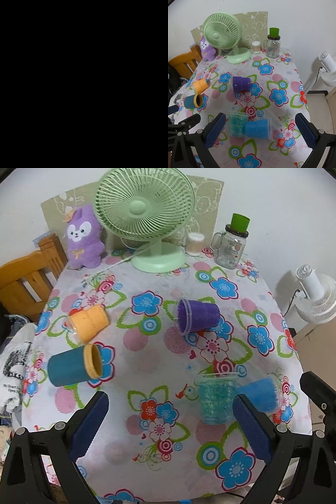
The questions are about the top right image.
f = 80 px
In this picture, how far from the camera is the greenish cup at (237, 125)? -> ~23.1 cm
What's the z-distance of the blue cup at (258, 129) from the camera? -> ~21.1 cm
From this vantage point, how far off is the spot at (291, 26)? -> ~41.5 cm
How far is the spot at (251, 112) from me, looking through this camera? -> ~30.6 cm
does the spot at (230, 76) sit further than 80 cm away from the lens
Yes or no? -> no
What's the depth to the spot at (214, 118)? -> ~30.7 cm
How far does the camera sit from the spot at (215, 72)? -> ~47.5 cm
